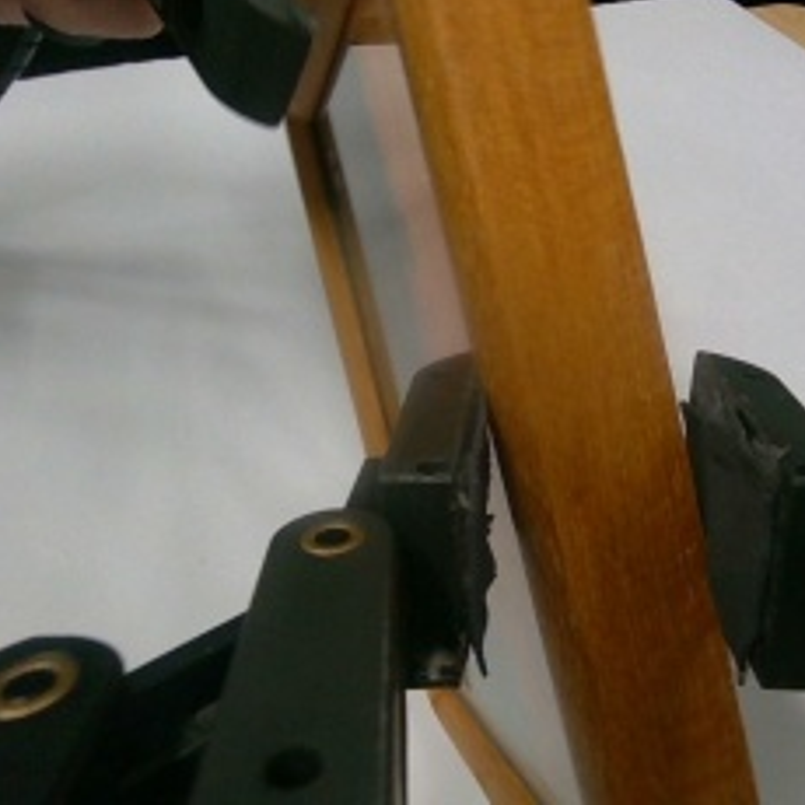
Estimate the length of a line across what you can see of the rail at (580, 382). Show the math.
True span ≈ 2.1 cm
Edge pixels: (491, 402), (665, 364)
Span in the image = sqrt((665 - 491)^2 + (402 - 364)^2) = 178 px
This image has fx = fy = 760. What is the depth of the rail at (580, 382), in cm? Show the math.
Depth = focal length * true span / span in the image = 760 * 2.1 / 178 = 9.0 cm
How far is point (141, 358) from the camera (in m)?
0.29
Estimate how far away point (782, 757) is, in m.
0.20
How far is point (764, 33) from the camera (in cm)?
53.0
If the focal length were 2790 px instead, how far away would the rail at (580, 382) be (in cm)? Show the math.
Depth = focal length * true span / span in the image = 2790 * 2.1 / 178 = 32.9 cm
